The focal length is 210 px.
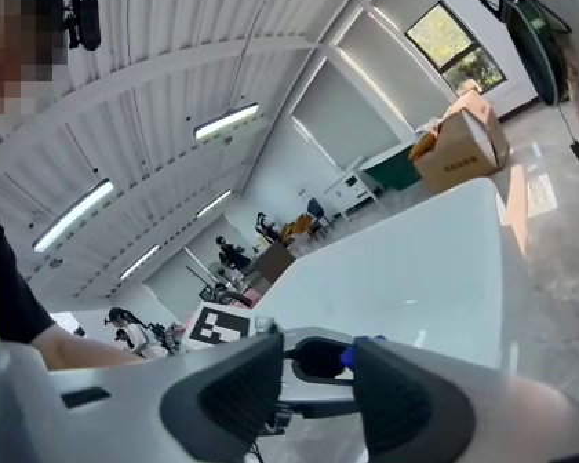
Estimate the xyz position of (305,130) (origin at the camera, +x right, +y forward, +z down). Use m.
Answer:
(0.295, 4.191, -2.164)

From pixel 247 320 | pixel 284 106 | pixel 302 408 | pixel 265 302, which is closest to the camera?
pixel 302 408

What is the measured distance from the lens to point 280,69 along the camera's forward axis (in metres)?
3.103

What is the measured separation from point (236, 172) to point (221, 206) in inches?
37.42

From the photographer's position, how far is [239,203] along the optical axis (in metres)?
5.606

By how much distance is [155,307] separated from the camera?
4673mm

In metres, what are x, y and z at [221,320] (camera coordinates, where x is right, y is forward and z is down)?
(-0.071, 0.202, 0.090)

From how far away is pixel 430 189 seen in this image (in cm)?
191.0

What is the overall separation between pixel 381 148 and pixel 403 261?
3.342 m

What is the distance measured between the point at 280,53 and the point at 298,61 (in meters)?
0.453

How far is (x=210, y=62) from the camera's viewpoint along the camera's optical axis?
2.081 metres

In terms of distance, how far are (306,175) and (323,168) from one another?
0.544m

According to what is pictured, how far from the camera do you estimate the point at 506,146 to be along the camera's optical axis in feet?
4.076

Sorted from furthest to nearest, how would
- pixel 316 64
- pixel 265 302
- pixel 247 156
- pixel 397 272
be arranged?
pixel 247 156 > pixel 316 64 > pixel 265 302 > pixel 397 272

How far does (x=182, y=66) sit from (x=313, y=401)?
8.503 feet

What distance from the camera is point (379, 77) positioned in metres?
2.674

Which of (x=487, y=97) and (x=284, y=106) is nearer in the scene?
(x=487, y=97)

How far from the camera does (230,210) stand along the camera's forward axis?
5.430 meters

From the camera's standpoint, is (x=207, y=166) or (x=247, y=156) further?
(x=247, y=156)

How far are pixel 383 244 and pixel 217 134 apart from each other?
12.196 ft

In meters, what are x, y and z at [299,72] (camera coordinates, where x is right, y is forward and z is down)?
(0.098, 3.156, -2.790)

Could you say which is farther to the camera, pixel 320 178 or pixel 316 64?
pixel 320 178

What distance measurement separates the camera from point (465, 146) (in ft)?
4.285
